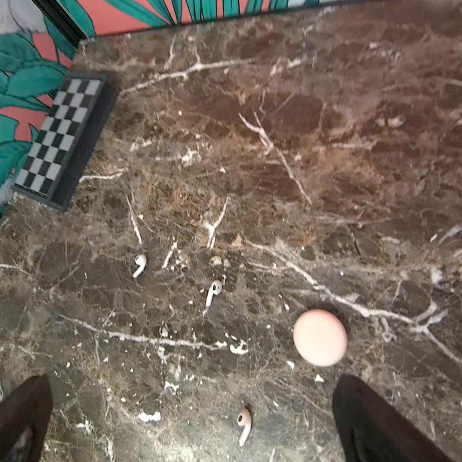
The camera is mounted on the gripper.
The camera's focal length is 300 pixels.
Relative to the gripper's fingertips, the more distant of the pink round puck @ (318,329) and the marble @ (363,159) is the marble.
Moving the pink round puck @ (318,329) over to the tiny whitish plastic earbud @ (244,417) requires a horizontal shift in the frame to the left.
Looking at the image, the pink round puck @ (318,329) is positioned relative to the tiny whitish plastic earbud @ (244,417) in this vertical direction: up.
